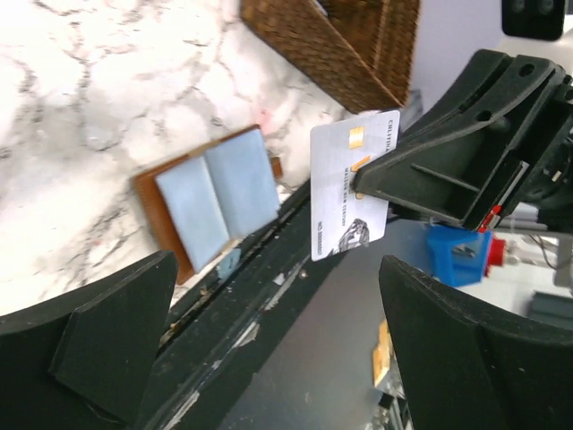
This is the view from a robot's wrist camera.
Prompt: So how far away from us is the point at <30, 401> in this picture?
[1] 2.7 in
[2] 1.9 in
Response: 1

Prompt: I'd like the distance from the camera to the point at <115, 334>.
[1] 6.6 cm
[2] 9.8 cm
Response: 2

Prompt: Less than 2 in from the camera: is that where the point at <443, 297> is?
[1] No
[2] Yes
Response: 1

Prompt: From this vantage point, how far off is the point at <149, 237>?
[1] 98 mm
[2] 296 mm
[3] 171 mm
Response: 2

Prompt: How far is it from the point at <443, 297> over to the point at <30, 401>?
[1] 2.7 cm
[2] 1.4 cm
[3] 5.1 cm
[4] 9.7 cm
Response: 4

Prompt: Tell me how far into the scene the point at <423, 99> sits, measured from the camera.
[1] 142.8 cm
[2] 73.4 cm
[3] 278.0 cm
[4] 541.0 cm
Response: 2

